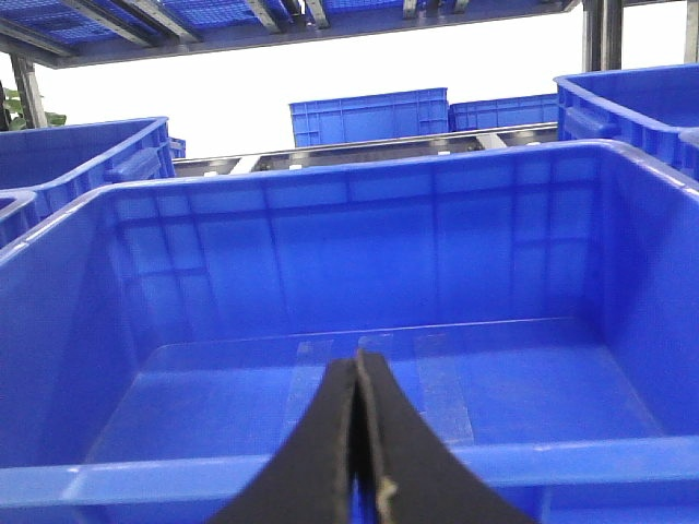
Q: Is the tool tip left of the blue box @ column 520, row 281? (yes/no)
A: yes
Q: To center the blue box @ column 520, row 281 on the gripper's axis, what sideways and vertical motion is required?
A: 14.6 centimetres to the right, then 12.0 centimetres down
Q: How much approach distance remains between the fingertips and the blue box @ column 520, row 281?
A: 33.4 centimetres
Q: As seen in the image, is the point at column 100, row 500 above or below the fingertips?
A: below
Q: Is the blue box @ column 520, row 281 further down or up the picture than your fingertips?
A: up
